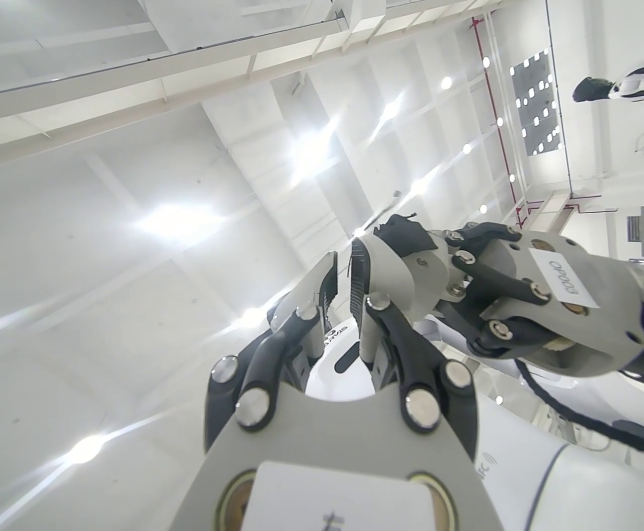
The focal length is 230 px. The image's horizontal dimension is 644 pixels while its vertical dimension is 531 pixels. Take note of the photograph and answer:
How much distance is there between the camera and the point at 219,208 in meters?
2.410

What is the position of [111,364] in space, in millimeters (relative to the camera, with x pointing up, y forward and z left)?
(-1067, 2053, 2105)

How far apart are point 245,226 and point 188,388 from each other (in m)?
1.804

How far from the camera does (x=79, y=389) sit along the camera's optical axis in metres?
1.927

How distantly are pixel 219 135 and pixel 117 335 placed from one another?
6.858 ft

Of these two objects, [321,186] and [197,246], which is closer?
[197,246]

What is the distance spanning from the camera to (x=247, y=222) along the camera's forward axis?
2569 mm

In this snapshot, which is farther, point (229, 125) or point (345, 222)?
point (345, 222)

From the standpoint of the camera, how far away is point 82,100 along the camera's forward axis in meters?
1.480

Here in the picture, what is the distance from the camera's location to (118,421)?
202.4cm

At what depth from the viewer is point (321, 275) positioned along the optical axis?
0.115 meters

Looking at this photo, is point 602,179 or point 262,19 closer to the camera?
point 262,19

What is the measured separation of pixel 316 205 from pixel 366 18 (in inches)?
74.41

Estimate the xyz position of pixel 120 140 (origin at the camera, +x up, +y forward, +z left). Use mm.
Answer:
(979, 2035, 2004)

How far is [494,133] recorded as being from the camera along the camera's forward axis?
4.655 metres

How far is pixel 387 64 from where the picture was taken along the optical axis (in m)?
3.294

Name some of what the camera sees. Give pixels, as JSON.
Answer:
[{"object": "tie", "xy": [397, 194]}]

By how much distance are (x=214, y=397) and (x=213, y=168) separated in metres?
2.817
